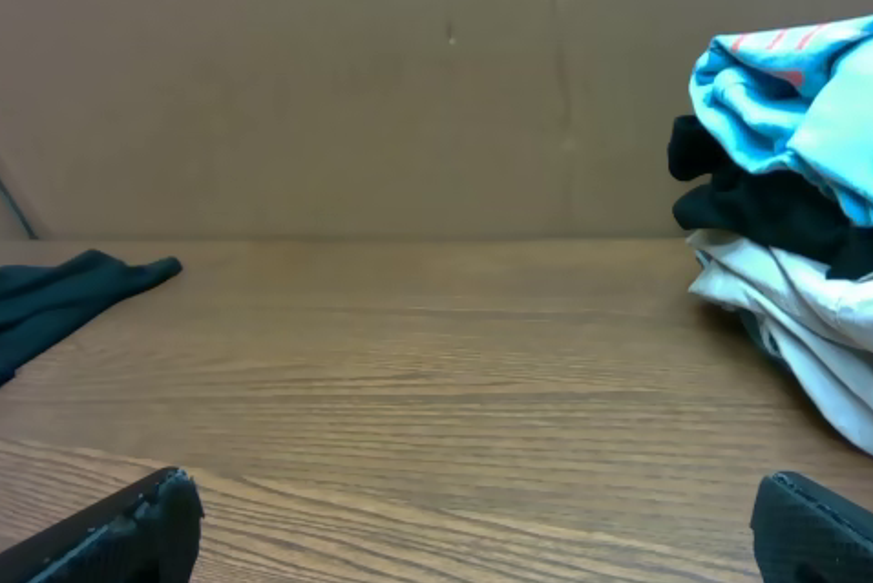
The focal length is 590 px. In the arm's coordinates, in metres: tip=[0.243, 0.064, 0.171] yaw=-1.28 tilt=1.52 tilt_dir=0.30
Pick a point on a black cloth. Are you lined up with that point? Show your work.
Black cloth: pixel (769, 207)
Where the gripper would land, going straight down: below the picture
Error right in the picture ≈ 0.169 m
Error up in the picture ≈ 0.275 m
Picture right, in the arm's axes = (cos(yaw), sin(yaw)) = (cos(-1.28), sin(-1.28)) = (0.287, -0.958)
Picture up, in the arm's axes = (-sin(yaw), cos(yaw)) = (0.958, 0.287)
Move = error right * picture right + error up * picture up = 0.169 * (0.287, -0.958) + 0.275 * (0.958, 0.287) = (0.312, -0.083) m
Goal = tip + move = (0.243, 0.064) + (0.312, -0.083) = (0.555, -0.019) m
Length of the move = sqrt(0.312^2 + (-0.083)^2) = 0.323 m
Lined up (within 0.02 m)? 0.323 >= 0.02, so no
